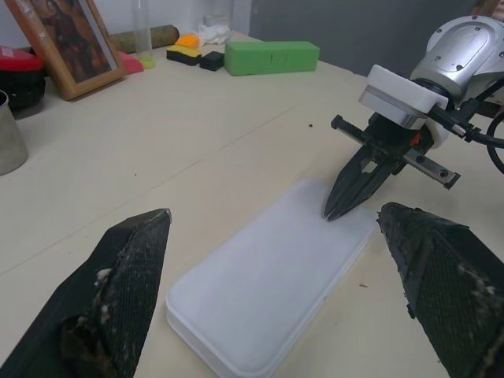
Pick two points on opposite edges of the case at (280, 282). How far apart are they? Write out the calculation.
Physical size ≈ 9.4 cm
Endpoints: (226, 242), (317, 311)
Size in pixels = sqrt((317 - 226)^2 + (311 - 242)^2) = 114 px
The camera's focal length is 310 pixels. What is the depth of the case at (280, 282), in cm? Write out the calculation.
Depth = focal length * physical size / size in pixels = 310 * 9.4 / 114 = 25.6 cm
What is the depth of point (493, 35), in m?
0.243
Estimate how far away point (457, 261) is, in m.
0.066
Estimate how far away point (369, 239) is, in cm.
31.1
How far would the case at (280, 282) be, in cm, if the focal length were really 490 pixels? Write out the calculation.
Depth = focal length * physical size / size in pixels = 490 * 9.4 / 114 = 40.4 cm
